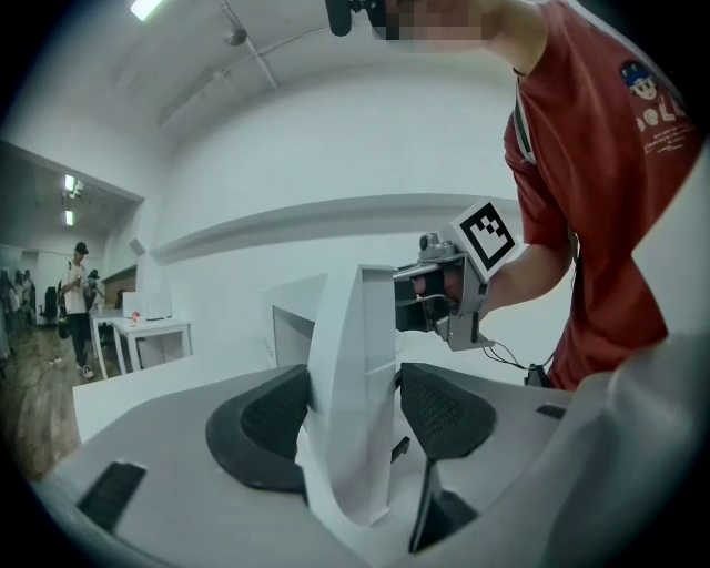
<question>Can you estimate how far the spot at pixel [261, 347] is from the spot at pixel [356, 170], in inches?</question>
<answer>About 49.5 inches.</answer>
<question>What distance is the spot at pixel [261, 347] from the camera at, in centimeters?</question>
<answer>101.6 centimeters, roughly.</answer>
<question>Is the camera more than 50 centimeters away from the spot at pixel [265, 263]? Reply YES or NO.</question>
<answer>YES.</answer>
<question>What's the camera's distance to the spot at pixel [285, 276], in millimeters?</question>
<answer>That's 1006 millimeters.</answer>
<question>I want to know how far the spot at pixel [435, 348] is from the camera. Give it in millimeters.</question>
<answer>Looks like 806 millimeters.</answer>
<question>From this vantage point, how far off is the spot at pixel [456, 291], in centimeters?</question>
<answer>Close to 16.8 centimeters.</answer>
